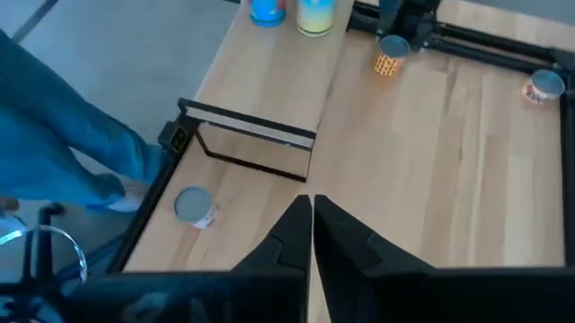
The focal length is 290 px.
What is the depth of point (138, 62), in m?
1.672
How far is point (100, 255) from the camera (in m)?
1.205
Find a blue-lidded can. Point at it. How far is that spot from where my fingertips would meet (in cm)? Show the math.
Where the fingertips would meet: at (316, 207), depth: about 10.9 cm
Blue-lidded can: at (262, 16), depth: about 49.8 cm
Ahead = object depth - fingertip depth = 49.8 - 10.9 = 38.9 cm
Right of the fingertips: about -5.5 cm
Down from the fingertips: about -26.2 cm
Straight-line distance = sqrt(ahead^2 + right^2 + down^2) = sqrt(38.9^2 + (-5.5)^2 + (-26.2)^2) = 47.2 cm
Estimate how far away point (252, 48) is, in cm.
49.9
